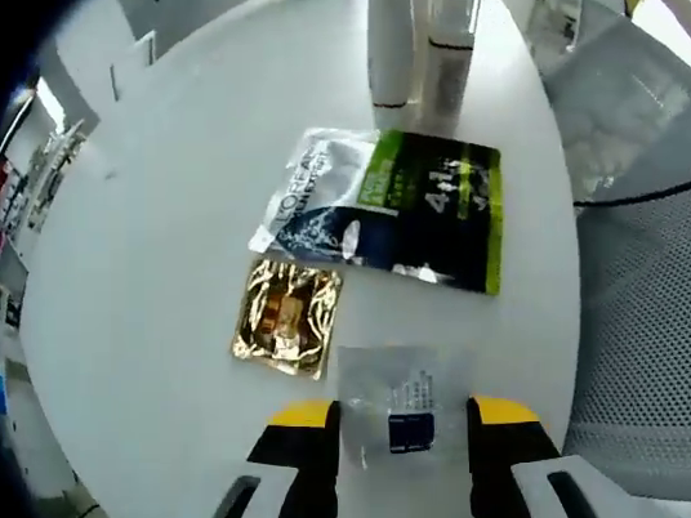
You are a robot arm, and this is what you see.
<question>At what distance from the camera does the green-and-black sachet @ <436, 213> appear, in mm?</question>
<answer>163 mm</answer>
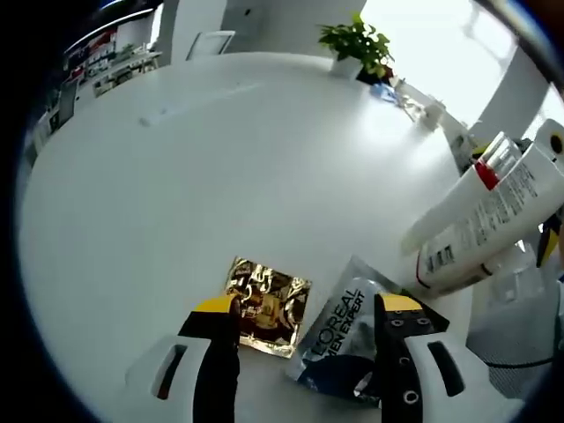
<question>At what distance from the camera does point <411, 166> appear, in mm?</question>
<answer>309 mm</answer>
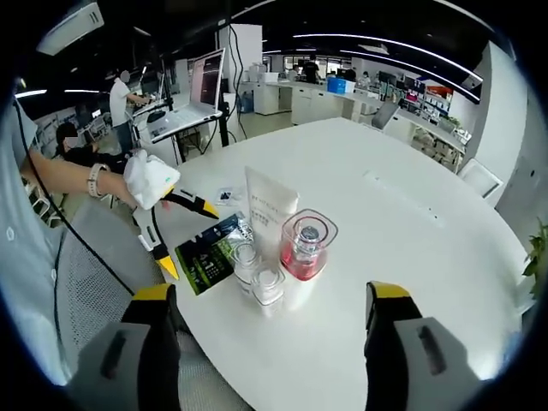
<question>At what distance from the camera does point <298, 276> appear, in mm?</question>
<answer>152 mm</answer>
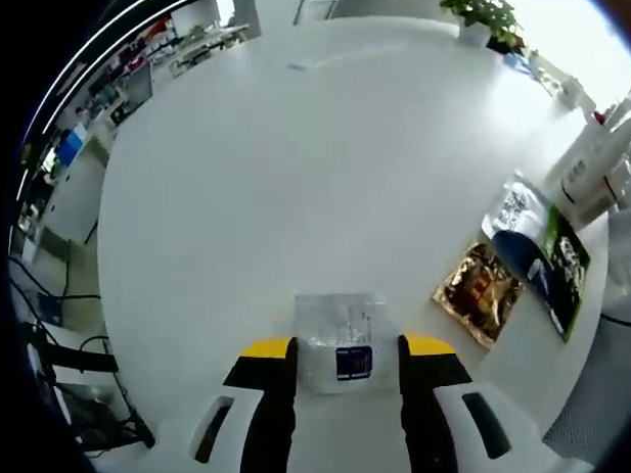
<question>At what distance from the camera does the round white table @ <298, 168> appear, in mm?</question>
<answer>182 mm</answer>
